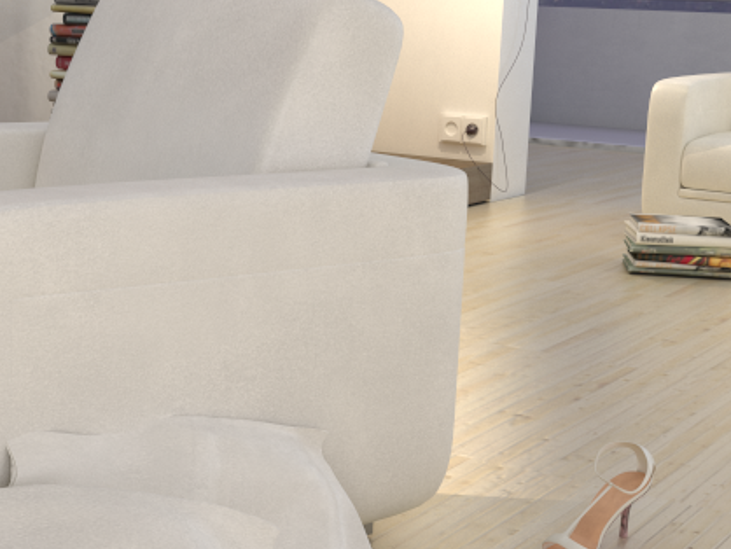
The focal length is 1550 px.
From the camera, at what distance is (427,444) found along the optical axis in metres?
2.30

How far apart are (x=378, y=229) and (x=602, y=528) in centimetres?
63

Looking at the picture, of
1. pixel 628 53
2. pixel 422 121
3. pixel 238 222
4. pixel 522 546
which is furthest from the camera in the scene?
pixel 628 53

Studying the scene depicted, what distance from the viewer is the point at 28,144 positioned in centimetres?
264

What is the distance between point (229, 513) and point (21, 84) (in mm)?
3284

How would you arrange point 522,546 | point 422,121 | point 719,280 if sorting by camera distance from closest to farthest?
point 522,546 < point 719,280 < point 422,121

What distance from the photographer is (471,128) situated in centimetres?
634

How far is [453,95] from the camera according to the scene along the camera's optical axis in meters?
6.41

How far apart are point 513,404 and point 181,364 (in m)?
1.40

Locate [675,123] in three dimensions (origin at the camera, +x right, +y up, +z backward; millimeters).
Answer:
(1052, 516, -5394)

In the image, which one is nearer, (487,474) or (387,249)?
(387,249)

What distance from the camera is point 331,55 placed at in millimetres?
2225

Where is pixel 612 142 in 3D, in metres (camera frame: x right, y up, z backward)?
(1.39, 0.75, -8.94)

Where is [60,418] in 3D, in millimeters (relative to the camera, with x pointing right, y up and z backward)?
(-369, -175, -1857)

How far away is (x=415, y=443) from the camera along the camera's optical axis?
2279 millimetres

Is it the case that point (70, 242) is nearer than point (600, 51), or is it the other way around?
point (70, 242)

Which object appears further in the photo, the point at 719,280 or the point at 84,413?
the point at 719,280

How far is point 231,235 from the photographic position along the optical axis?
1.98m

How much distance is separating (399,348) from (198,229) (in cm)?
41

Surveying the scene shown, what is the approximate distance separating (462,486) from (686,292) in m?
2.09

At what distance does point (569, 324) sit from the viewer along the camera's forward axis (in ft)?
13.4

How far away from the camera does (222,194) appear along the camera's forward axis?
1.97m

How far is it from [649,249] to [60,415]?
3243 millimetres
